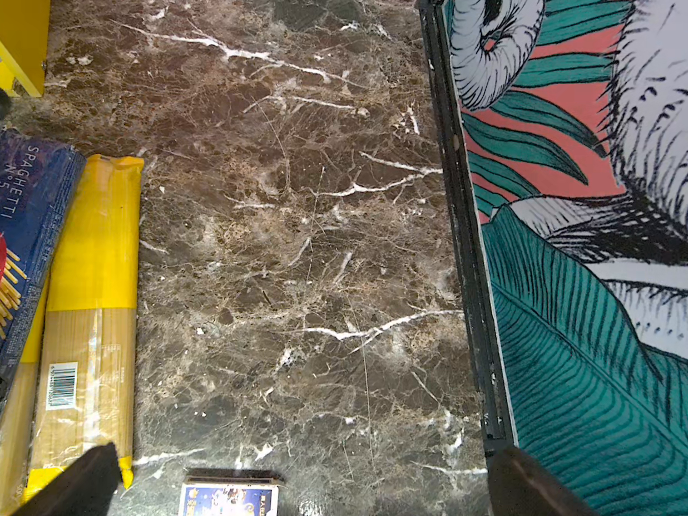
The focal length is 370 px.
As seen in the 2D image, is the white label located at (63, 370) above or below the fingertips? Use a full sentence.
The white label located at (63, 370) appears above the fingertips in the 2D image.
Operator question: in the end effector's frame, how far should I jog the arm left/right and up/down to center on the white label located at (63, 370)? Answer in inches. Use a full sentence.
The alignment correction needed for the white label located at (63, 370) in gripper coordinates is 8.8 in left and 6.4 in down.
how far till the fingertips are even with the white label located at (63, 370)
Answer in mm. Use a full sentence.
The along-axis distance from the fingertips to the white label located at (63, 370) works out to 200 mm.
